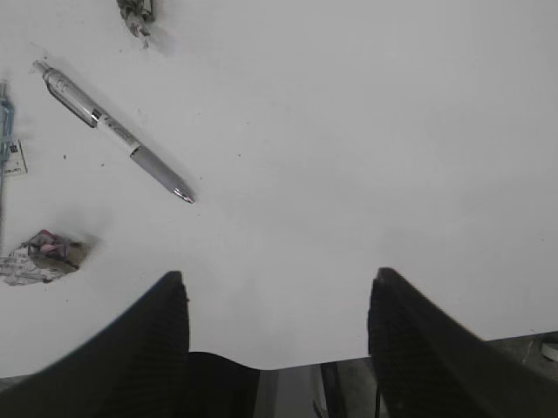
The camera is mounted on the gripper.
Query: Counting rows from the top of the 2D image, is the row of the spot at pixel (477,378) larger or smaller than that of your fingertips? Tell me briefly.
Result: The row number is larger for the spot at pixel (477,378).
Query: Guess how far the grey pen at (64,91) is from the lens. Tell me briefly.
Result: Roughly 12.1 inches from the viewpoint.
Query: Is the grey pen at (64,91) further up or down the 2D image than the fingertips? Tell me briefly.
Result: The grey pen at (64,91) is further up in the 2D image.
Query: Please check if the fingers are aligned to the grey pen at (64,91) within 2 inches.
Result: no
